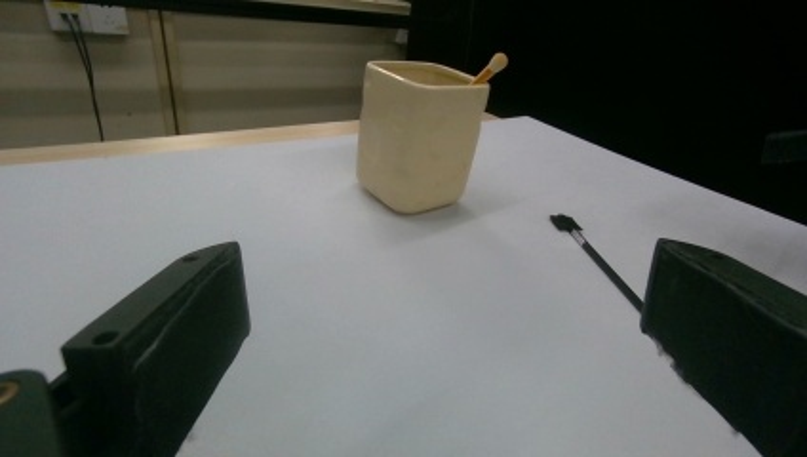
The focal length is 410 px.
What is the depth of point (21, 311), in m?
0.211
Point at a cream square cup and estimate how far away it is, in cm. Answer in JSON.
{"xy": [421, 101], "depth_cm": 29.7}
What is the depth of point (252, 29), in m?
1.407
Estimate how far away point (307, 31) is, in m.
1.531
